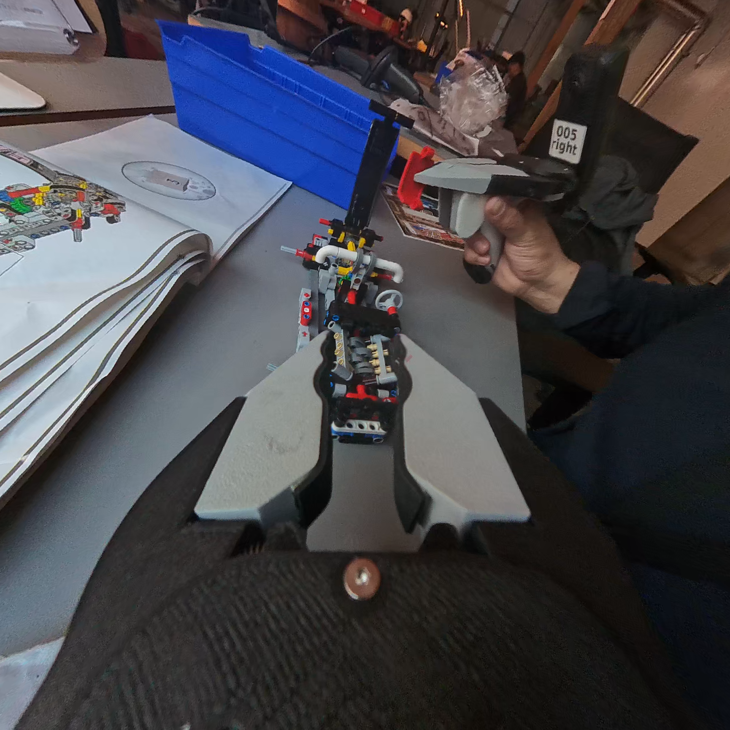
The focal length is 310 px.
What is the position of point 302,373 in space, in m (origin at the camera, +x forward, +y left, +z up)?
(0.104, 0.021, -0.003)

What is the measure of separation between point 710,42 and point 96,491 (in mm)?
7460

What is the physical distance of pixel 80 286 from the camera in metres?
0.185

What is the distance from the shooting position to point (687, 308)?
294 millimetres

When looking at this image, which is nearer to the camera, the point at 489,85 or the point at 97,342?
the point at 97,342

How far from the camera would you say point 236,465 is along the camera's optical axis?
73mm

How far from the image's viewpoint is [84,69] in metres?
0.435

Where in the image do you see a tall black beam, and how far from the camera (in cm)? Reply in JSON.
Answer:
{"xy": [373, 170], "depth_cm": 28.6}

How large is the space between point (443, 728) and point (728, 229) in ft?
20.948

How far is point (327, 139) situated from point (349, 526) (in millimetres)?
438

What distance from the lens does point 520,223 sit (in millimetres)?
296

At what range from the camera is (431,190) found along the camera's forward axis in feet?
2.066

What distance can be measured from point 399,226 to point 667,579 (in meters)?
0.478

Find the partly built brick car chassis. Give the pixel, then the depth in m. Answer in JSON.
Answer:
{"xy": [357, 316], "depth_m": 0.223}

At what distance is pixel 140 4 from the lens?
312.9 centimetres

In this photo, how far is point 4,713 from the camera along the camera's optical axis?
101mm

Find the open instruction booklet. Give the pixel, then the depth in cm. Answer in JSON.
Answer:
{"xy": [98, 256], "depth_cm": 19.7}

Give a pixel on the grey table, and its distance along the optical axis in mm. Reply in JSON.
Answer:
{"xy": [165, 394], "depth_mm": 192}

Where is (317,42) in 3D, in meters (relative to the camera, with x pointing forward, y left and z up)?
(0.832, 0.130, 0.877)

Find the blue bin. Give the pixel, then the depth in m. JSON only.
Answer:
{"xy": [268, 107], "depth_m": 0.380}

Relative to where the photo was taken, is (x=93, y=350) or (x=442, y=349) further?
(x=442, y=349)

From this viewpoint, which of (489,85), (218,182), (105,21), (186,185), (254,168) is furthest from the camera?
(105,21)
